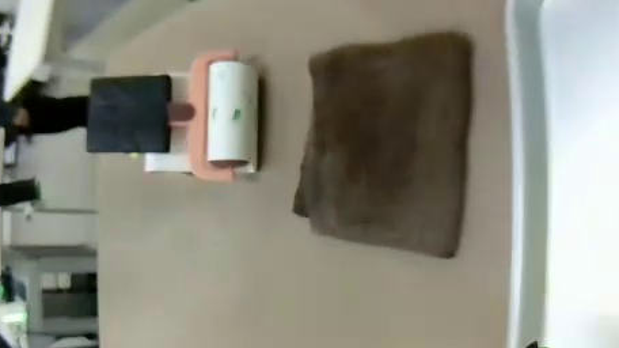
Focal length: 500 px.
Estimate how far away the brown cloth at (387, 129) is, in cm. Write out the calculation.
Real size ≈ 16.3 cm
Opposite edges: (374, 244), (397, 43)
Size in pixels = √((397 - 374)² + (244 - 43)²) = 202 px
Distance from the camera = focal length · real size / size in pixels = 500 · 16.3 / 202 = 40.3 cm
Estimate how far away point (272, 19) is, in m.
0.50
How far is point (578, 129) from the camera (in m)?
0.28
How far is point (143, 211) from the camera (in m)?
0.71
